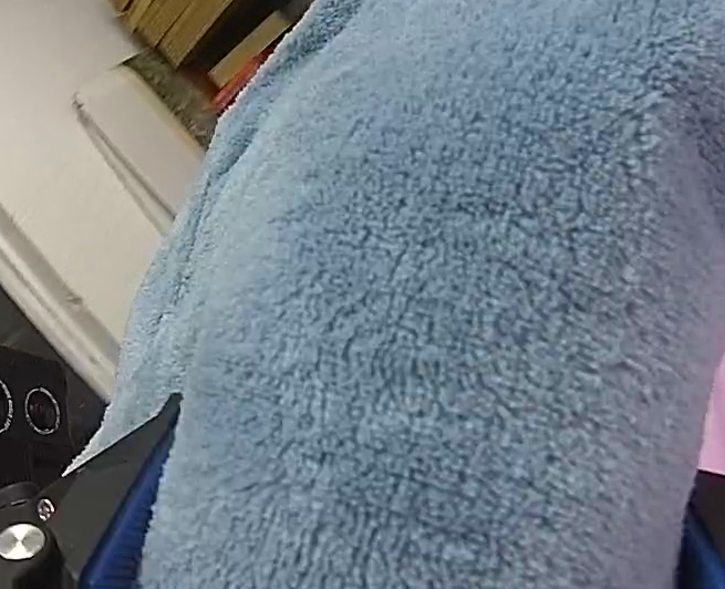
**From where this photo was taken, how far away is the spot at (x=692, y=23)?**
92 mm

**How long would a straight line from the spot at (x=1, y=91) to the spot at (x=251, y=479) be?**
1737 mm

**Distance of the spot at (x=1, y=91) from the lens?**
1477 mm

